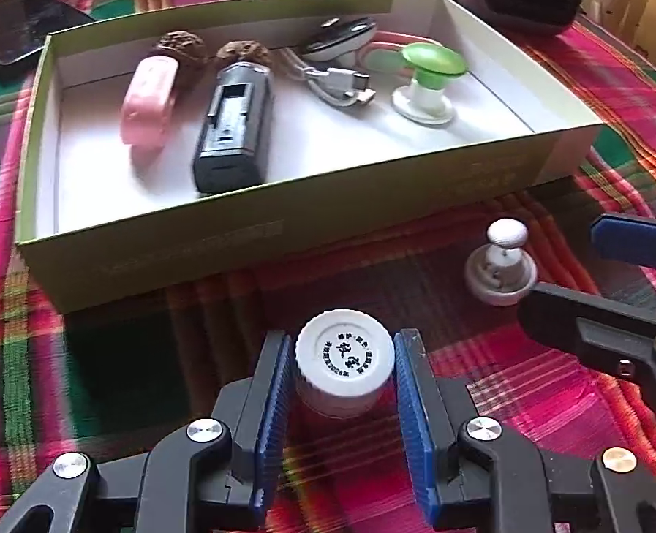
How far does the camera sit from the shallow green box at (x=269, y=238), in m?
Answer: 0.142 metres
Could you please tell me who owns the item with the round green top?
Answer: Sorry, the photo can't show that.
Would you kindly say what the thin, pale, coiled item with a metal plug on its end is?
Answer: It is a cable with a metal connector.
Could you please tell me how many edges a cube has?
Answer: Twelve edges.
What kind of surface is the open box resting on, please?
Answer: A colourful plaid cloth.
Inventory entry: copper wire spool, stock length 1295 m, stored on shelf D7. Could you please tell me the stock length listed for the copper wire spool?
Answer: The listed stock length is 1295 m.
